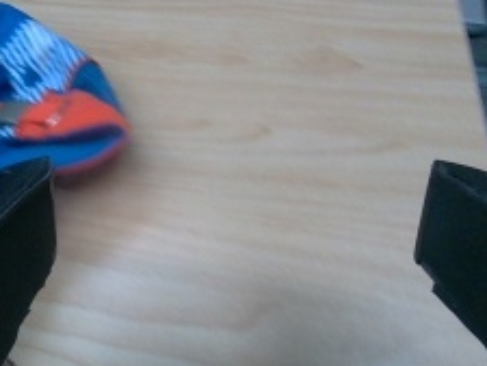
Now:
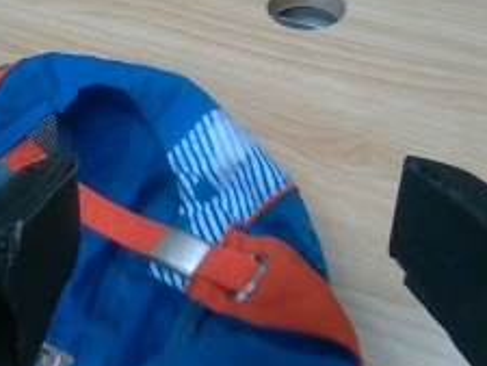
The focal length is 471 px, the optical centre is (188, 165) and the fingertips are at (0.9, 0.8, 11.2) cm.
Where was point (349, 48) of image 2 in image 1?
out of view
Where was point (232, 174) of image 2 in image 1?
[46, 58]
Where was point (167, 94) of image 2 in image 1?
out of view
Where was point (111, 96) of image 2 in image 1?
out of view
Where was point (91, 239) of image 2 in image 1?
out of view
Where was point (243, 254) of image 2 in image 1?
[56, 103]
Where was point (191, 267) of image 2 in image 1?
[18, 119]
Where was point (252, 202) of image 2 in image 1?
[63, 74]
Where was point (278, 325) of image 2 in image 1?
[75, 130]
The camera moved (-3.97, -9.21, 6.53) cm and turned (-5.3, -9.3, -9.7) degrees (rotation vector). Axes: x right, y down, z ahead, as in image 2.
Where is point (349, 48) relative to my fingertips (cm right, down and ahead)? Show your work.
Match in image 1: out of view, so can't triangulate
Estimated depth ≈ 27.4 cm
Right of the camera = (x - centre x) · depth / focal length = (349 - 188) · 27.4 / 471 = 9.4 cm
Down from the camera = (y - centre y) · depth / focal length = (48 - 165) · 27.4 / 471 = -6.8 cm
From the fingertips = (right, down, depth) - fingertips = (9.4, -6.8, 27.4) - (0.9, 0.8, 11.2) = (8.5, -7.6, 16.2) cm
Would the fingertips close on that exact spot? no
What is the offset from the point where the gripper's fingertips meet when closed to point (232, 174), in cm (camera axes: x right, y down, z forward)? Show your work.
Match in image 1: (46, 58)
Lens distortion: small
Without the rotation = (46, 58) rotated by (5.3, 9.3, 9.7) degrees = (147, -1)
Disparity in y = -1 - 174 = -175 px
Pixels from centre = -1 - 165 = -166 px
Depth = (focal length · move down - pixels from centre · move ahead) / disparity = (471 · (-9.21) - (-166) · 6.53) / (-175) = (-4337.91 - (-1083.98)) / (-175) = -3253.93 / (-175) = 18.6 cm
Right of the camera = (x - centre x) · depth / focal length = (232 - 188) · 18.6 / 471 = 1.7 cm
Down from the camera = (y - centre y) · depth / focal length = (174 - 165) · 18.6 / 471 = 0.4 cm
From the fingertips = (right, down, depth) - fingertips = (1.7, 0.4, 18.6) - (0.9, 0.8, 11.2) = (0.8, -0.4, 7.4) cm
Would the fingertips close on that exact spot? no
